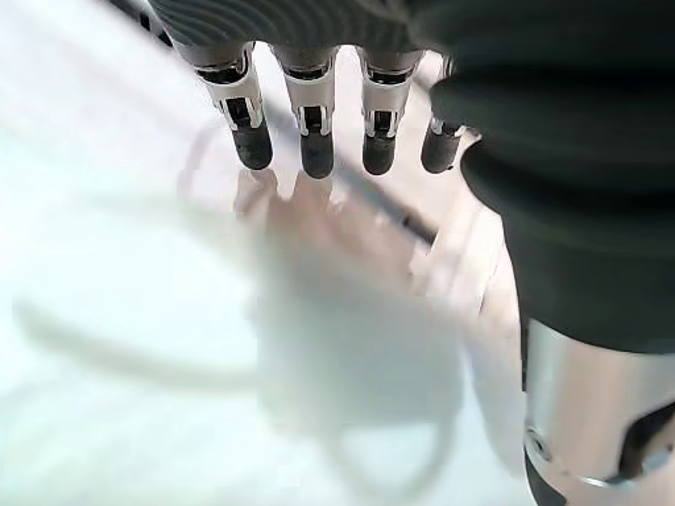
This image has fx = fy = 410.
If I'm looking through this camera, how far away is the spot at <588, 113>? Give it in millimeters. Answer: roughly 51 millimeters
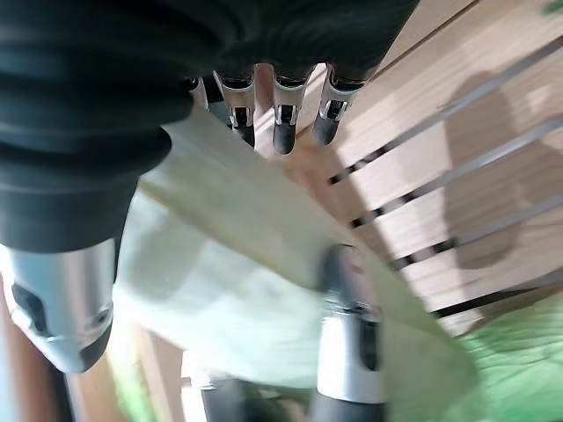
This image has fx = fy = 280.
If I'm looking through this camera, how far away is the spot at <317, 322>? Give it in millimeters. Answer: roughly 105 millimeters
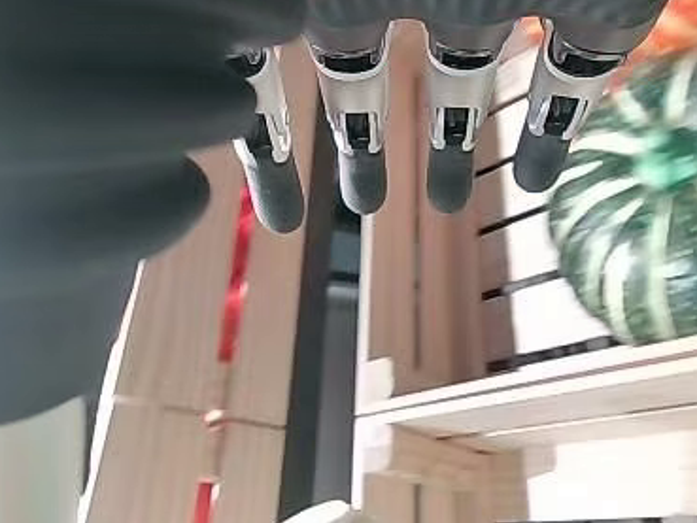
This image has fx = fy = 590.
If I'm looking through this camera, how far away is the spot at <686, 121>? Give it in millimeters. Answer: roughly 364 millimeters
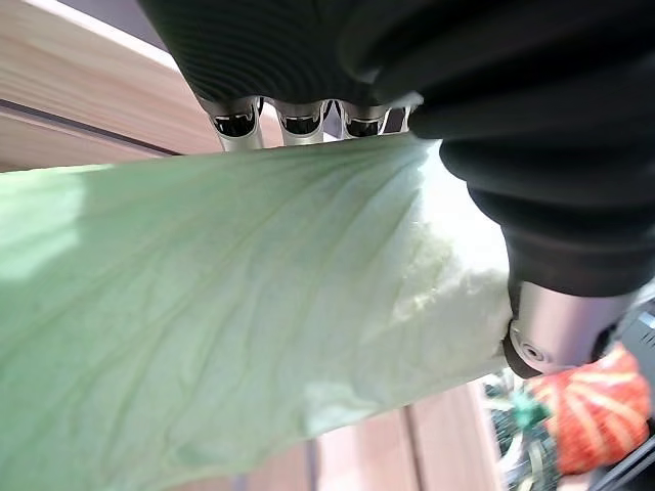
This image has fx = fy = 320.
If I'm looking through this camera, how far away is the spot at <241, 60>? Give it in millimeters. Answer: roughly 71 millimeters
